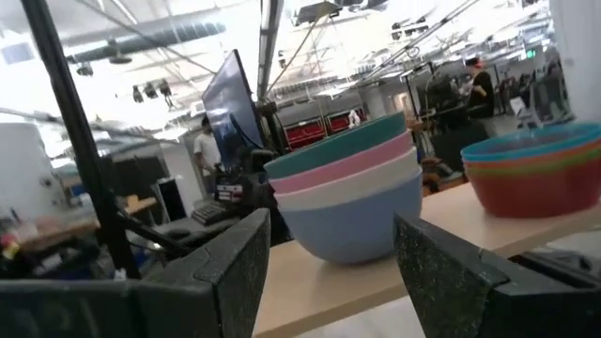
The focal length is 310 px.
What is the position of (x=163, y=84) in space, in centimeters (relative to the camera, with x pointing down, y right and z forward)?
(-129.3, -208.4, 444.6)

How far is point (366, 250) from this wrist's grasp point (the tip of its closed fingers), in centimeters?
19.3

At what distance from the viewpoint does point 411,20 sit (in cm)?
503.9

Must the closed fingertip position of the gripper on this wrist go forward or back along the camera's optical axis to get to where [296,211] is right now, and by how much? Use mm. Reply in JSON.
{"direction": "forward", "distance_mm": 176}

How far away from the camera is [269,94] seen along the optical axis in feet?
16.092

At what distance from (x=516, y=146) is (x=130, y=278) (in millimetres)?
859

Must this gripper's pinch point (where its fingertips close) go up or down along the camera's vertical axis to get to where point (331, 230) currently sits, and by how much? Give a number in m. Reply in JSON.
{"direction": "down", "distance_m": 0.034}

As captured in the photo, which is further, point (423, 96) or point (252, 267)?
point (423, 96)

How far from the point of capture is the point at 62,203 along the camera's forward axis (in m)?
3.596

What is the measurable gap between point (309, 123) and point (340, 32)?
1557mm

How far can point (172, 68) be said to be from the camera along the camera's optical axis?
4.309 m

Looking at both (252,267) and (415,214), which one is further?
(415,214)

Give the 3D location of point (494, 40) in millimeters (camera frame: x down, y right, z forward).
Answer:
(-2163, 3103, 4922)

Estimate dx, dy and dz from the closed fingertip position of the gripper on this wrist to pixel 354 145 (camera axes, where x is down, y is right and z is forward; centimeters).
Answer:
(-4.2, 3.3, 15.7)

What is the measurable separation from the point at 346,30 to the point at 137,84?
3339 millimetres

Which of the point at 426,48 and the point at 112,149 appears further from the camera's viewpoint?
the point at 426,48

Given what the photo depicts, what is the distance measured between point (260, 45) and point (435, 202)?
14.291 feet

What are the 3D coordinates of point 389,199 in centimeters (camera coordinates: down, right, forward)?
(2.4, 7.5, 27.2)

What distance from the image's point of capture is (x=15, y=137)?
332.2cm

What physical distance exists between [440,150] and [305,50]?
2670mm

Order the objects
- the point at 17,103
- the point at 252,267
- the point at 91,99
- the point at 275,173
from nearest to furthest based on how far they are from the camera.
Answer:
the point at 252,267
the point at 275,173
the point at 17,103
the point at 91,99

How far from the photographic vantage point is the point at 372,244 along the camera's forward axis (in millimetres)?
285

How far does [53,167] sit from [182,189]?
263.9 cm

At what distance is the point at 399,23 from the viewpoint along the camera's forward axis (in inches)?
198.49

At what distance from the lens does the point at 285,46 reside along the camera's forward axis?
484.6cm

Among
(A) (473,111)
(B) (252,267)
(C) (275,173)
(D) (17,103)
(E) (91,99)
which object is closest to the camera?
(B) (252,267)

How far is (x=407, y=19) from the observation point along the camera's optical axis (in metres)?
5.035
